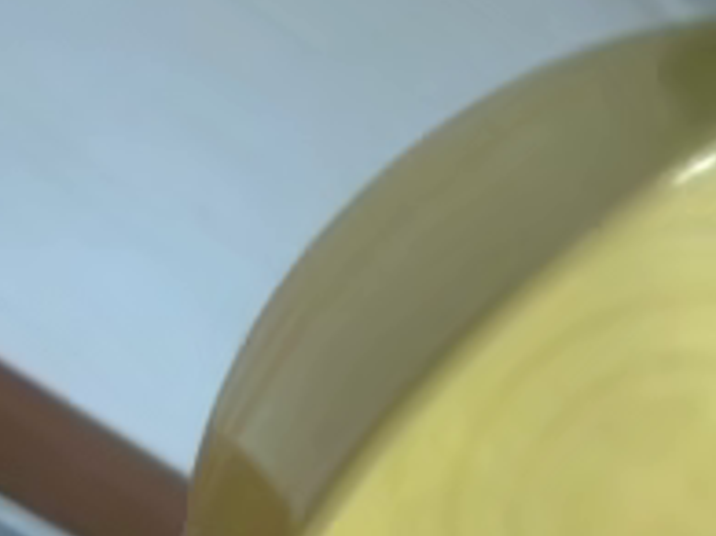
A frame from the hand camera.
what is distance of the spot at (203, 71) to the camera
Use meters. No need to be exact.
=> 0.49 meters from the camera.
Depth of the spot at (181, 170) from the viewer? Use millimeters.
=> Close to 524 millimeters.
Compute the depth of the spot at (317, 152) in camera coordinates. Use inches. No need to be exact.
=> About 20 inches from the camera.
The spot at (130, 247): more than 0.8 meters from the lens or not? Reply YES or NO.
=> NO.
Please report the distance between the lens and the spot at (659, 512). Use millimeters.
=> Close to 151 millimeters.
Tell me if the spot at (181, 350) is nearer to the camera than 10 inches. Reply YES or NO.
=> NO.
